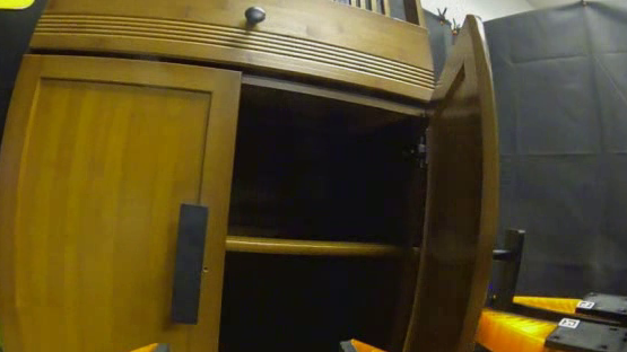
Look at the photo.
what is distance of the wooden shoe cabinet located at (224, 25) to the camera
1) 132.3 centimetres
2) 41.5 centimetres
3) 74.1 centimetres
2)
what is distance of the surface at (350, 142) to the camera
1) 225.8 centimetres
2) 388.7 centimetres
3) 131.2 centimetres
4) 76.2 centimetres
4)
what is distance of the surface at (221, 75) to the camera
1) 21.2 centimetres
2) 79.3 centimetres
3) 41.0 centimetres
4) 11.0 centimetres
3)
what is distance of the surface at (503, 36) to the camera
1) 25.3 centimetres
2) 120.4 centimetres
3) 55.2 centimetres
2)
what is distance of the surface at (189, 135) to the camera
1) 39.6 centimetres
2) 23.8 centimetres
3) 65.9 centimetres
1)
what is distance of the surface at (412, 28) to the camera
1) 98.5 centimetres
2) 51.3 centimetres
2)
